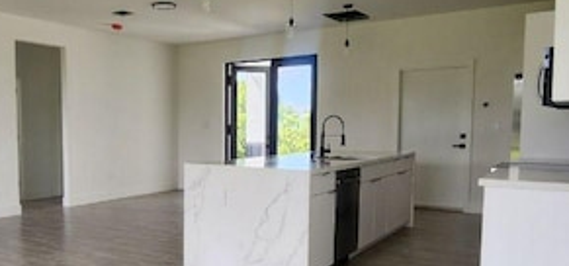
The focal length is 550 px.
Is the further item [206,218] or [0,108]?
[0,108]

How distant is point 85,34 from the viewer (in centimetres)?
786

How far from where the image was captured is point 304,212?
391 centimetres

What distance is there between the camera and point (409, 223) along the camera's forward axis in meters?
6.75

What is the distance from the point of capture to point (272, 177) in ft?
13.1

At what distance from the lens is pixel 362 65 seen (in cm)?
855

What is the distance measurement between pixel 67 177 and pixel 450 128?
17.7 feet

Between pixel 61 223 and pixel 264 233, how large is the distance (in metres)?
3.32

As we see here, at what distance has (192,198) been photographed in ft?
14.2

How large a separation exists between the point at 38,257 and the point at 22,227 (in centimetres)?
154

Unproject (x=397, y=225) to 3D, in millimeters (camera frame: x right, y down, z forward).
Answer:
(1155, 1014, 6261)

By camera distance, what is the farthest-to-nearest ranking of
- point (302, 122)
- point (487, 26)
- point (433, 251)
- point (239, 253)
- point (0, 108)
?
1. point (302, 122)
2. point (487, 26)
3. point (0, 108)
4. point (433, 251)
5. point (239, 253)

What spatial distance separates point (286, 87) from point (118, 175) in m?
3.11

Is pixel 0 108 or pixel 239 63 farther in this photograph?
pixel 239 63

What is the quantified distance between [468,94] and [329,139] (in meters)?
1.97

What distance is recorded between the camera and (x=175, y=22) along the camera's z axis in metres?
7.72

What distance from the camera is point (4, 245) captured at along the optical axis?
490cm

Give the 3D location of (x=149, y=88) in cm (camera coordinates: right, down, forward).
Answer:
(-236, -77, 930)

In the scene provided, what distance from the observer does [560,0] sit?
11.0 ft

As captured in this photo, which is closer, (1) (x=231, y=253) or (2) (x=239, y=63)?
(1) (x=231, y=253)

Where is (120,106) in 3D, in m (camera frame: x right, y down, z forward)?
(-2.68, -0.44, 8.60)

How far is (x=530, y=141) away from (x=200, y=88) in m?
5.89

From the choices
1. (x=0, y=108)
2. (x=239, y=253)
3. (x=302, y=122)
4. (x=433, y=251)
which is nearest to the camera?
(x=239, y=253)
